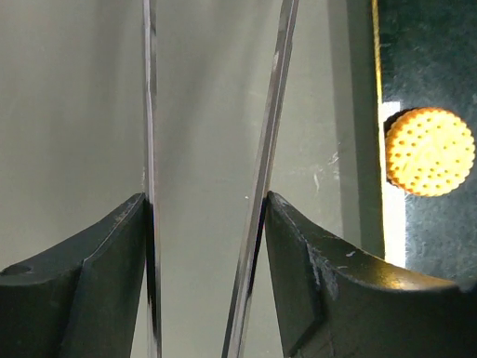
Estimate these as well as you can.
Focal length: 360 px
What forward advance puts the fingertips level with the orange cookie seen at column 429, row 141? -> 1.9 inches
Would you need to slide right to line up with the orange cookie seen at column 429, row 141? Return a boolean. -> true
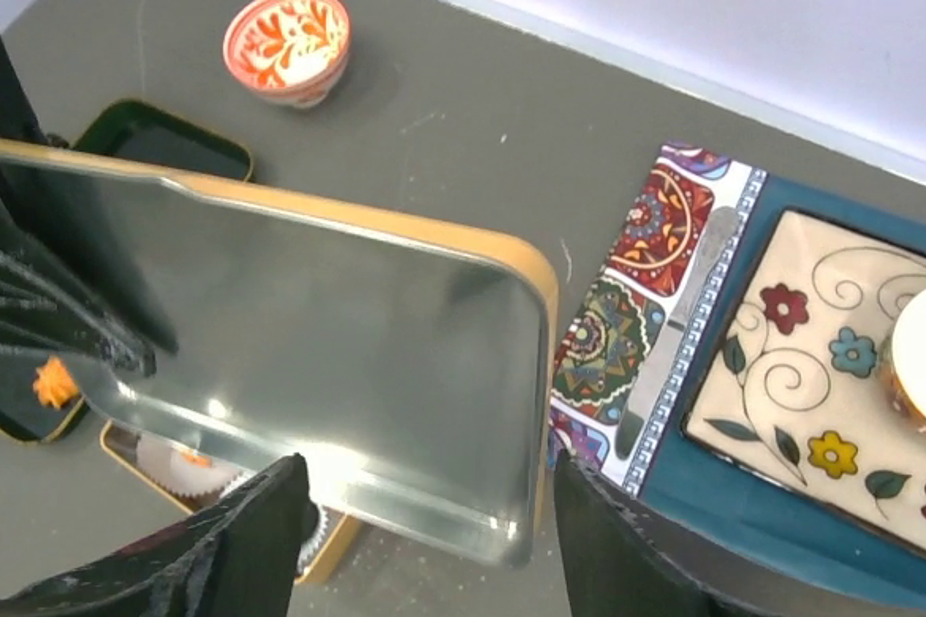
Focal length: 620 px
What forward advance puts the fingertips level with the lid seen at column 923, row 359? -> 7.0 inches
Would you need to slide right to line up with the floral ceramic plate seen at column 789, row 404? Return a boolean. -> true
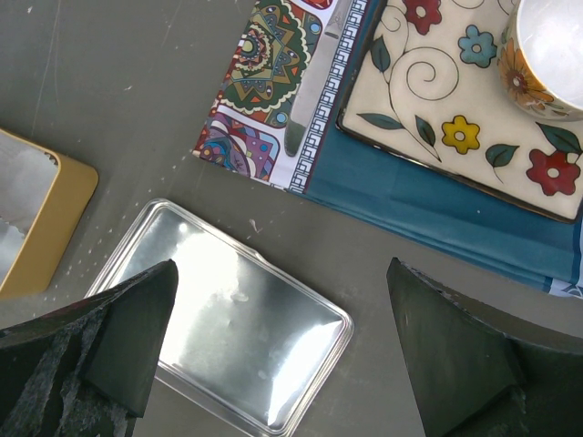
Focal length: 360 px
What forward advance puts the fingertips level with the cup seen at column 541, row 41? -> 8.6 inches
Would you need to slide right to line up with the cup seen at column 541, row 41? Return a boolean. -> true
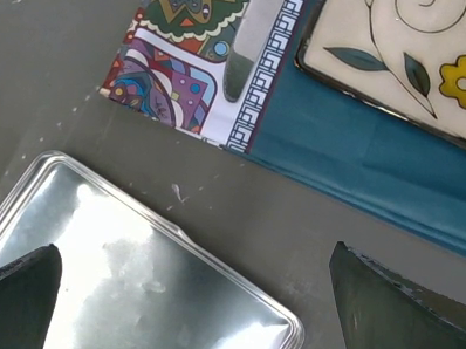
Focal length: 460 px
What forward advance puts the fingertips level with the flowered plate seen at column 422, row 31? -> 6.9 inches
Would you need to slide right to line up with the flowered plate seen at column 422, row 31? Return a boolean. -> true
